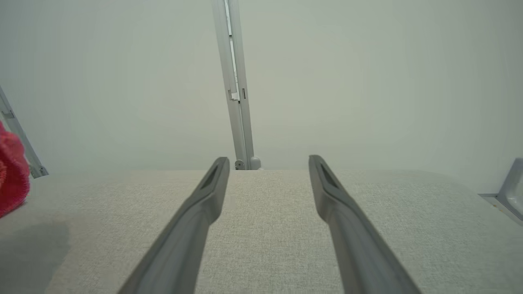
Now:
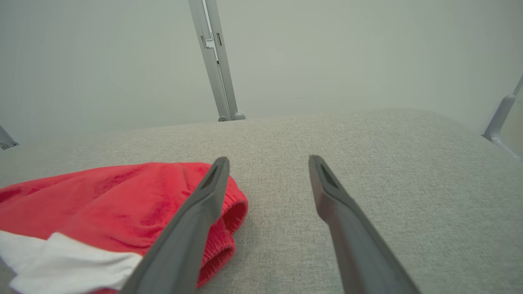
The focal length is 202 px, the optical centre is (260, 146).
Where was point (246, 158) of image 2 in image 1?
[266, 216]
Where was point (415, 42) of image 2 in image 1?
[424, 105]
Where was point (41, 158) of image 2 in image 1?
[74, 194]
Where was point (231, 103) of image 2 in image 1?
[248, 148]
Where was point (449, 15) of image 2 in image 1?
[456, 83]
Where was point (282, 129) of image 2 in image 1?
[299, 187]
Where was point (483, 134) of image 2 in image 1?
[496, 195]
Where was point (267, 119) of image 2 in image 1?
[285, 174]
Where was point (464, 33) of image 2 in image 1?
[472, 99]
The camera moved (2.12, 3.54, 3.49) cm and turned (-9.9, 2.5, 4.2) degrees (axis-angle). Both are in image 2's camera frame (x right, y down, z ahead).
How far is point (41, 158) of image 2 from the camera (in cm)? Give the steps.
Same point in image 1: (74, 194)
Lens distortion: too large to triangulate
Depth by eye ≈ 36.8 cm
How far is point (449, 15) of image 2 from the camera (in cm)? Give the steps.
Same point in image 1: (456, 83)
Lens distortion: too large to triangulate
Depth by eye ≈ 53.2 cm
